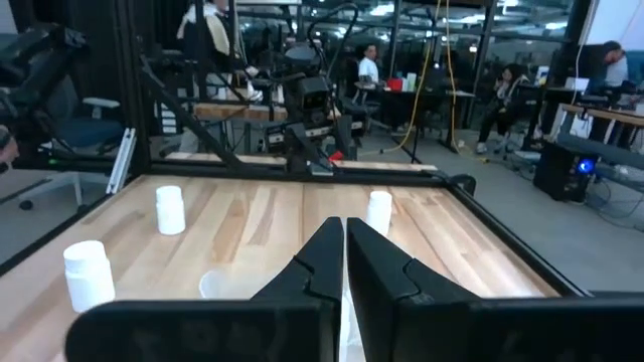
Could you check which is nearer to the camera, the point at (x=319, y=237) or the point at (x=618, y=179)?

The nearer one is the point at (x=319, y=237).

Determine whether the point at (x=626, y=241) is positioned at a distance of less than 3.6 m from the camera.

yes

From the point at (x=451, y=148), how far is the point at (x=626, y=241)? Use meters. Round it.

Somewhere around 2.3 m.

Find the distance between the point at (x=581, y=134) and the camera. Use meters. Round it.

Somewhere near 3.5 m.

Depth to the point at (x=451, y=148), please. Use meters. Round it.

Roughly 4.6 m from the viewpoint.

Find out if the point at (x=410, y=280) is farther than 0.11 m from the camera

no

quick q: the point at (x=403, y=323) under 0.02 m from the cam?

no

